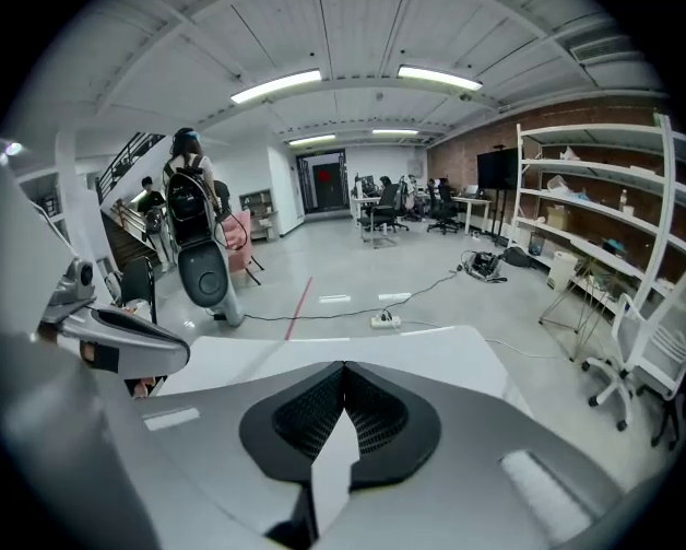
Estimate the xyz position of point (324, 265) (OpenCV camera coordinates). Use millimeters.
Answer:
(-235, -128, 2140)

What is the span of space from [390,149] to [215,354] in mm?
6318

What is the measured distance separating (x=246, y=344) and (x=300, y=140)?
197.22 inches

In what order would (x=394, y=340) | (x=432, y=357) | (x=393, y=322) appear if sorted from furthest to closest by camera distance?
(x=393, y=322) > (x=394, y=340) > (x=432, y=357)

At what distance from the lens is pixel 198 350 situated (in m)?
0.443

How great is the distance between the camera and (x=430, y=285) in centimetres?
143.7

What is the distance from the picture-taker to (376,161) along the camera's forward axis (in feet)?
15.357

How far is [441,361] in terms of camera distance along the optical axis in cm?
35.7

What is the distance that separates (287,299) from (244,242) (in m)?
0.839

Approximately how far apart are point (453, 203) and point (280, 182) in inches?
169.86

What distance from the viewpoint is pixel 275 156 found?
364.9cm

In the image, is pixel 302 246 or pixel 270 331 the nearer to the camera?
pixel 270 331

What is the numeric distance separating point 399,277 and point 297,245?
220.3cm

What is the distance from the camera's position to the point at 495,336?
0.812m

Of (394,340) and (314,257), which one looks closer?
(394,340)

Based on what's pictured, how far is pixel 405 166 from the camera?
15.700ft

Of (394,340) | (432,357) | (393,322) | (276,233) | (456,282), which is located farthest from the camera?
(276,233)

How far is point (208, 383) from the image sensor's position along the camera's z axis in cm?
33.7

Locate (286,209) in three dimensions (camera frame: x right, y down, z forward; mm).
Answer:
(-1574, -1840, 4342)

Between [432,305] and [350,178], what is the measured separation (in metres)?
5.020

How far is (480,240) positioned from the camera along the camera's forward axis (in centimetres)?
258.9

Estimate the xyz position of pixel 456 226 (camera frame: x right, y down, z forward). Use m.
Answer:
(2.686, -1.163, 3.408)
